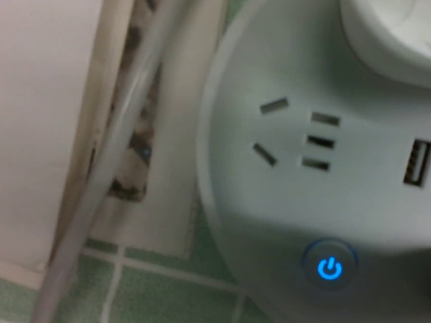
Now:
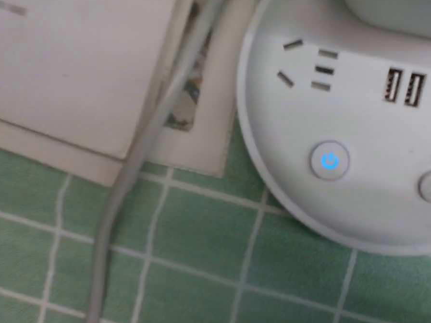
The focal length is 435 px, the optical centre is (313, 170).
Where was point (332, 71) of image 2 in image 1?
[331, 143]
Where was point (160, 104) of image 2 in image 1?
[87, 193]
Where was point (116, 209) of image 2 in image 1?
[45, 322]
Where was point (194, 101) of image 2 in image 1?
[145, 163]
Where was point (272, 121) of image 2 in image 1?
[249, 211]
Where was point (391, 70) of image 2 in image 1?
[417, 142]
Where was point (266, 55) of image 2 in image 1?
[237, 121]
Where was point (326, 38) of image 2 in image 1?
[324, 94]
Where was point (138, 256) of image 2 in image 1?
out of view
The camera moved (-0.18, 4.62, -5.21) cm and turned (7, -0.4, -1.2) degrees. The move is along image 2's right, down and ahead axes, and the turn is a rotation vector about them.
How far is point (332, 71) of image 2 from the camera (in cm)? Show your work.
Match in image 1: (331, 143)
Lens distortion: small
Without the rotation = (331, 143) rotated by (-7, 0.4, 1.2) degrees = (334, 197)
Parallax in y = 197 - 71 = 126 px
Pixels from centre = 197 - 170 = 27 px
Depth = (focal length · move down - pixels from centre · move ahead) / parallax = (435 · 4.62 - 27 · (-5.21)) / 126 = (2009.7 - (-140.67)) / 126 = 2150.37 / 126 = 17.1 cm
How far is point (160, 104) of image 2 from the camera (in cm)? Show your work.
Match in image 1: (87, 193)
Lens distortion: small
Without the rotation = (87, 193) rotated by (-7, 0.4, 1.2) degrees = (87, 242)
Parallax in y = 242 - 104 = 138 px
Pixels from centre = 242 - 170 = 72 px
Depth = (focal length · move down - pixels from centre · move ahead) / parallax = (435 · 4.62 - 72 · (-5.21)) / 138 = (2009.7 - (-375.12)) / 138 = 2384.82 / 138 = 17.3 cm
